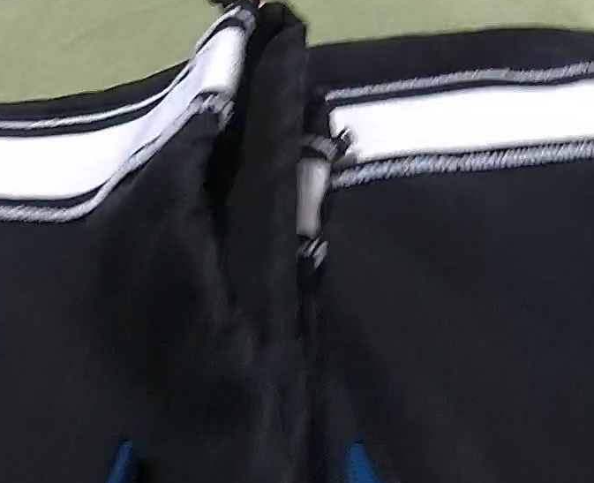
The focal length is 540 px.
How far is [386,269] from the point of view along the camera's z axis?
15.2 cm

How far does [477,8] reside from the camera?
0.836 ft

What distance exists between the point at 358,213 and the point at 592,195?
7.6cm

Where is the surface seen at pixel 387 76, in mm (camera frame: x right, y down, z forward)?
(35, -63, 199)

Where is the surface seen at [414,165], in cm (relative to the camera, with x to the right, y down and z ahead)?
(3.8, -2.5, 17.4)

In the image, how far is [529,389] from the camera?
4.92 inches

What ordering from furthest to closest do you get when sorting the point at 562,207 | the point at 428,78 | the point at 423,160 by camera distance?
the point at 428,78
the point at 423,160
the point at 562,207

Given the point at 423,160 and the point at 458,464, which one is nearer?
the point at 458,464

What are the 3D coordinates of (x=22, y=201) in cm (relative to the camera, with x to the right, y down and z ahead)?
(-9.7, -1.6, 17.6)

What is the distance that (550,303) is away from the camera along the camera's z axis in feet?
0.451

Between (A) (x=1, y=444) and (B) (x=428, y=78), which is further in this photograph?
(B) (x=428, y=78)

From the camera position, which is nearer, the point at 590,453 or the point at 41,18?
the point at 590,453

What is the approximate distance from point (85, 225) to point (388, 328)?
9.9 centimetres

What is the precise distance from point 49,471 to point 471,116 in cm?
17.2

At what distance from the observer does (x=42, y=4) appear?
0.372 meters

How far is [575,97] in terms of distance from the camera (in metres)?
0.180

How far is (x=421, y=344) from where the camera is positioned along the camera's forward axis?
0.450ft

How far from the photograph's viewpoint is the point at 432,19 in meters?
0.251

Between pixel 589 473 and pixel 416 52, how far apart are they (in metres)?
0.161

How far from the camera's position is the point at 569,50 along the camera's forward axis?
0.629 ft

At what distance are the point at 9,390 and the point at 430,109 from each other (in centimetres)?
16.4

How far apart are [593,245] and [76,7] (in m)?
0.361

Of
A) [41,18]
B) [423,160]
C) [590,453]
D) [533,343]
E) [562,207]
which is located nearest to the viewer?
[590,453]
